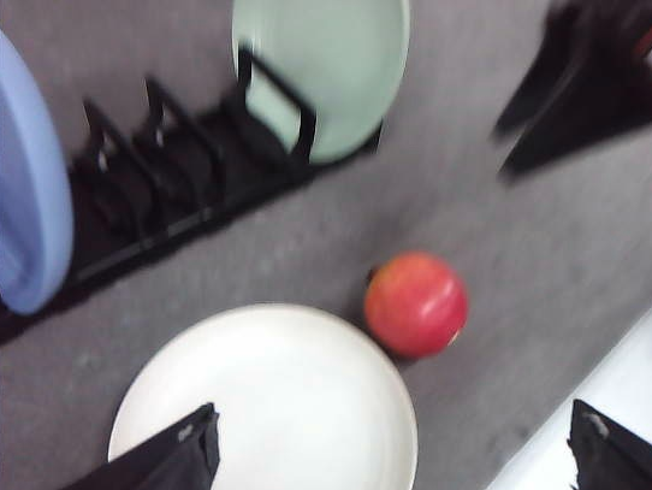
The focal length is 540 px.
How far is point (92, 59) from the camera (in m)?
0.567
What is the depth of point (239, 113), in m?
0.534
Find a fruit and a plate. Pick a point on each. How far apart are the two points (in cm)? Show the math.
Fruit: pixel (416, 301), depth ≈ 40.9 cm
Plate: pixel (312, 488), depth ≈ 38.3 cm
Offset across the image ≈ 14.9 cm
Depth offset = 40.9 − 38.3 = 2.6 cm
Total distance = √(offset across the image² + depth offset²) = √(14.9² + 2.6²) = 15.1 cm
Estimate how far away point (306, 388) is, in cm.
42.1
